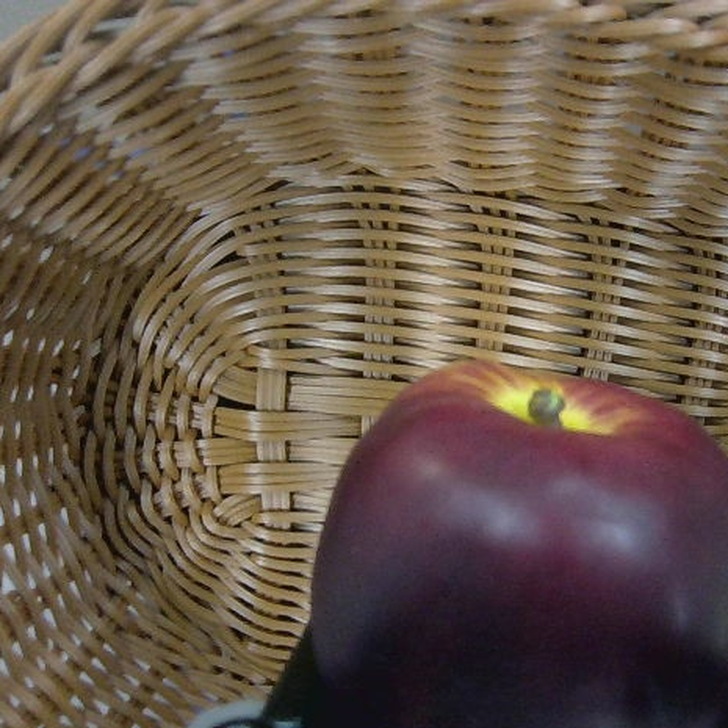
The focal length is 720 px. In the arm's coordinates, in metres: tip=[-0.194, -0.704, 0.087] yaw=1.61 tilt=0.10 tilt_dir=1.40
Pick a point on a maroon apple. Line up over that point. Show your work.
Maroon apple: at (534, 580)
Where the gripper would land: (521, 642)
Error right in the picture ≈ -0.005 m
Error up in the picture ≈ 0.032 m
Picture right, in the arm's axes = (cos(yaw), sin(yaw)) = (cos(1.61), sin(1.61)) = (-0.039, 0.999)
Picture up, in the arm's axes = (-sin(yaw), cos(yaw)) = (-0.999, -0.039)
Move = error right × picture right + error up × picture up = -0.005 × (-0.039, 0.999) + 0.032 × (-0.999, -0.039) = (-0.032, -0.006) m
Goal = tip + move = (-0.194, -0.704) + (-0.032, -0.006) = (-0.226, -0.710) m
Length of the move = √((-0.032)² + (-0.006)²) = 0.033 m
Lined up already (within 0.02 m)? 0.033 ≥ 0.02, so no
